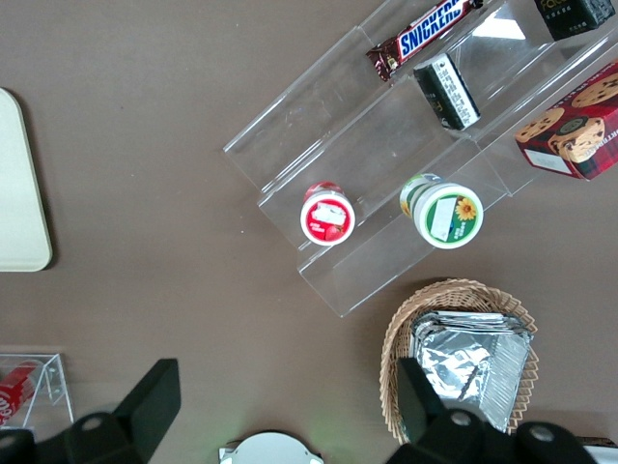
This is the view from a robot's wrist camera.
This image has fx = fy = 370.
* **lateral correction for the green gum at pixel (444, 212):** 11.8 cm to the right
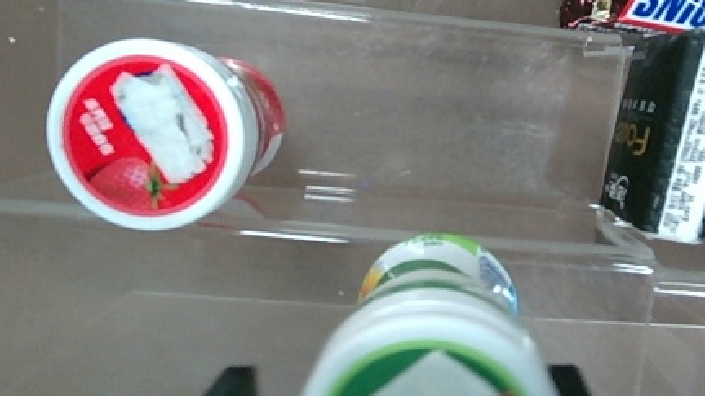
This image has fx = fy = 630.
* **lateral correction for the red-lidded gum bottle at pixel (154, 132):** 7.1 cm to the left
